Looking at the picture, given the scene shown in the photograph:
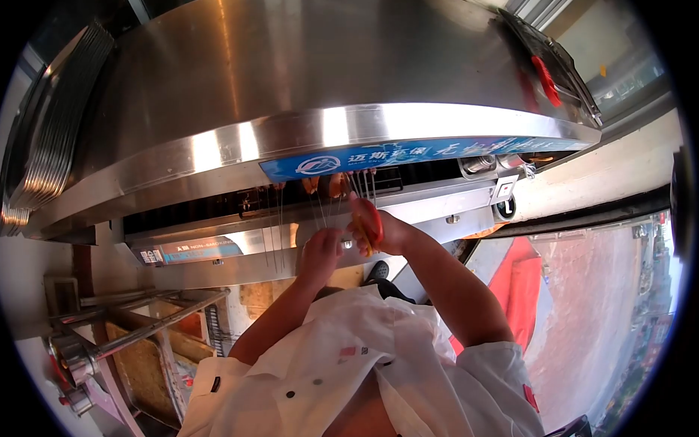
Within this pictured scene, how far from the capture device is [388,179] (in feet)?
2.008

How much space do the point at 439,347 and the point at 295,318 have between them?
28.8cm

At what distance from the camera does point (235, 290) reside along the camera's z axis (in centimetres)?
141.7

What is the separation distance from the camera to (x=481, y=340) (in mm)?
307

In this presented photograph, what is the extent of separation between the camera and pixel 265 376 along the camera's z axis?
245 mm

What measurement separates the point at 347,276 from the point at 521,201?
4.064ft

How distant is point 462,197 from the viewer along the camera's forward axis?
27.07 inches

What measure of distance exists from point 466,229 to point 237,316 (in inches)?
61.60

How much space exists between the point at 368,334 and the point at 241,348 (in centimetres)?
24.9

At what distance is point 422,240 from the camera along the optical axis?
1.239ft

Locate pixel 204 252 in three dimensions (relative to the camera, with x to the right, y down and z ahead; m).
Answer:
(-0.410, 0.104, 0.559)

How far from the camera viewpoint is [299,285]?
42.8cm

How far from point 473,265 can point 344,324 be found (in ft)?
5.704

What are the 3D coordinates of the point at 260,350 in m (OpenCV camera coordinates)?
(-0.164, 0.252, 0.360)

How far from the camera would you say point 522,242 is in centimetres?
191.7

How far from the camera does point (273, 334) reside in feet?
1.256

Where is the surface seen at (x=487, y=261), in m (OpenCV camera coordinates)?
(1.248, 0.402, 1.788)
